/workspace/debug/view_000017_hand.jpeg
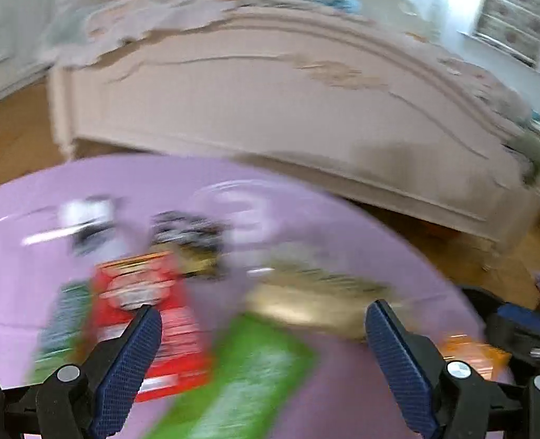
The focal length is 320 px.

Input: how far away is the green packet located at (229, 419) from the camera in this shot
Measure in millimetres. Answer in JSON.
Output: {"estimate_mm": 150}
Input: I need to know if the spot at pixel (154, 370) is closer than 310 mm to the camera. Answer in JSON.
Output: {"estimate": true}
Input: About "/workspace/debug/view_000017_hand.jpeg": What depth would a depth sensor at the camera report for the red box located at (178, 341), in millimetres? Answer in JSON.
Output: {"estimate_mm": 155}
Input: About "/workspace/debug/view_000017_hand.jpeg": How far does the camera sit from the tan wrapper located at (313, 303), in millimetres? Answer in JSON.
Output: {"estimate_mm": 222}
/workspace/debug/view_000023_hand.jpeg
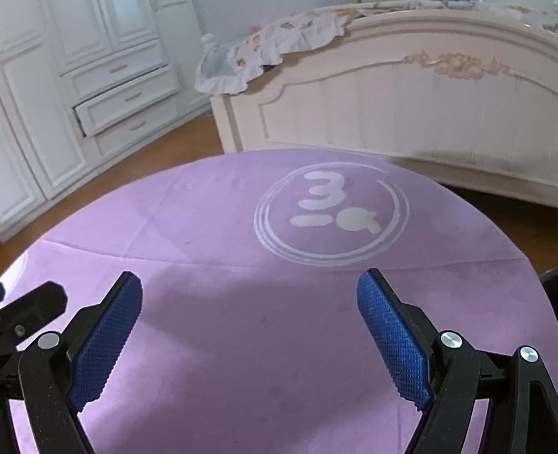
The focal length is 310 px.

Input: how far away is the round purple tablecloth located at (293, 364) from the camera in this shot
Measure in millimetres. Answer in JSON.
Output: {"estimate_mm": 187}
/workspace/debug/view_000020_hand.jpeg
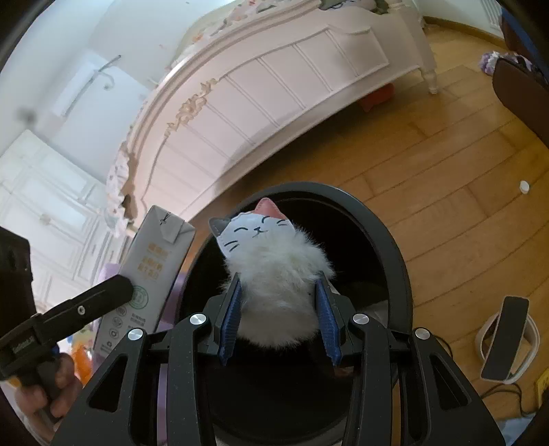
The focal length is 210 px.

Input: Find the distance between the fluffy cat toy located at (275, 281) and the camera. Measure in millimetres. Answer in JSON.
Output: {"estimate_mm": 102}
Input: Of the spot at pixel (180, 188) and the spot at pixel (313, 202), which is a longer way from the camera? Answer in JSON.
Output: {"estimate": "spot at pixel (180, 188)"}
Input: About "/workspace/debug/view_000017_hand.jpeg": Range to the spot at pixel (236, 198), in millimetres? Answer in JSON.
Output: {"estimate_mm": 311}
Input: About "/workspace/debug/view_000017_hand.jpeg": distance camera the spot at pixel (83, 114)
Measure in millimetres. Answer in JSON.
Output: {"estimate_mm": 1041}
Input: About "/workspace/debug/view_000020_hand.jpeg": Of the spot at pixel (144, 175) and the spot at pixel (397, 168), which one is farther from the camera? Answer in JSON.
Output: {"estimate": "spot at pixel (144, 175)"}
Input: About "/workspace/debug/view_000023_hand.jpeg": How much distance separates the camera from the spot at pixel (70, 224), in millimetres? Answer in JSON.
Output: {"estimate_mm": 350}
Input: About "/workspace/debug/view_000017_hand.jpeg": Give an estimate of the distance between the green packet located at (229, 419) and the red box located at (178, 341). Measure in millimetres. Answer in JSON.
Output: {"estimate_mm": 52}
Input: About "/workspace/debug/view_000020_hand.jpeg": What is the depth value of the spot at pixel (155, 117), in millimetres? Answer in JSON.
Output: {"estimate_mm": 688}
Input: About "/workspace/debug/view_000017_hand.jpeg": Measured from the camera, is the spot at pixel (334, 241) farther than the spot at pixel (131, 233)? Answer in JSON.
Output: {"estimate": true}
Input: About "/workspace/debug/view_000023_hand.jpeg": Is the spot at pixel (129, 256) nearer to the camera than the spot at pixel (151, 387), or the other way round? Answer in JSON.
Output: {"estimate": "spot at pixel (151, 387)"}
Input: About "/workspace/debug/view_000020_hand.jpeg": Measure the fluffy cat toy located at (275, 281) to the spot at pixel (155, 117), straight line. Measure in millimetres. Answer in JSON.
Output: {"estimate_mm": 911}
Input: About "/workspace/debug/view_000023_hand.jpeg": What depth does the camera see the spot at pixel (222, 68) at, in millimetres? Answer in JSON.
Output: {"estimate_mm": 1062}
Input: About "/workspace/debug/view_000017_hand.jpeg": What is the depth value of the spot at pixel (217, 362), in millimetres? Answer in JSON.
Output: {"estimate_mm": 181}
